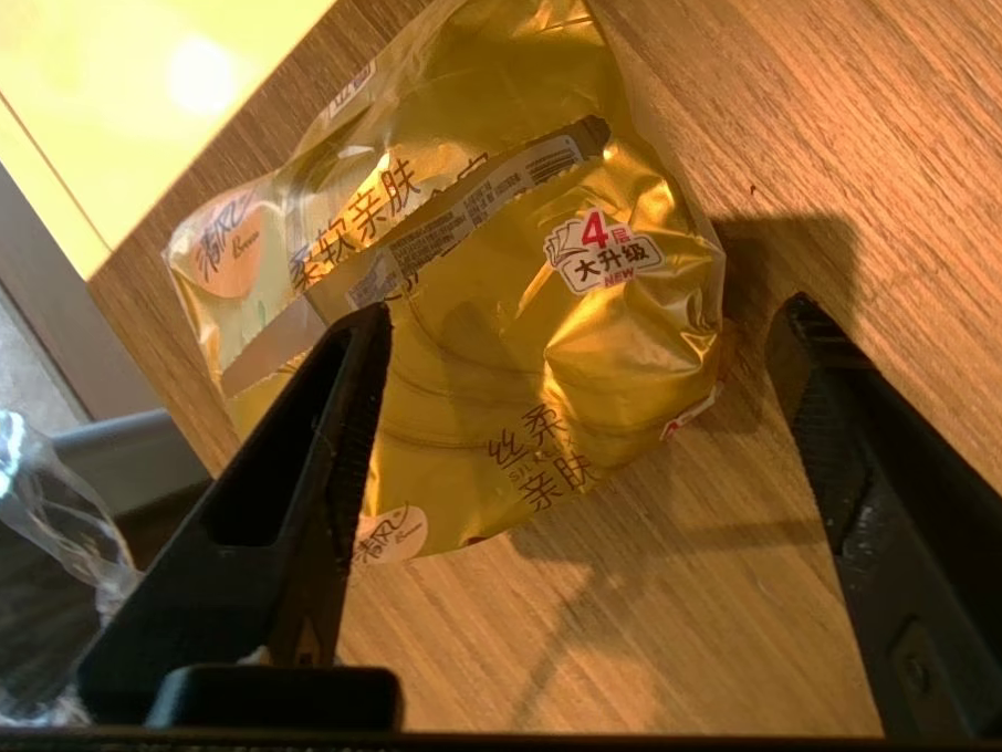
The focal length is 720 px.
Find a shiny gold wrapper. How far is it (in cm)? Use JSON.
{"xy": [542, 261], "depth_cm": 17.4}
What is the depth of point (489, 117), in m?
0.164
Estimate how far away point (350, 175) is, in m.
0.174
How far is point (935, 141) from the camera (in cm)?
19.2
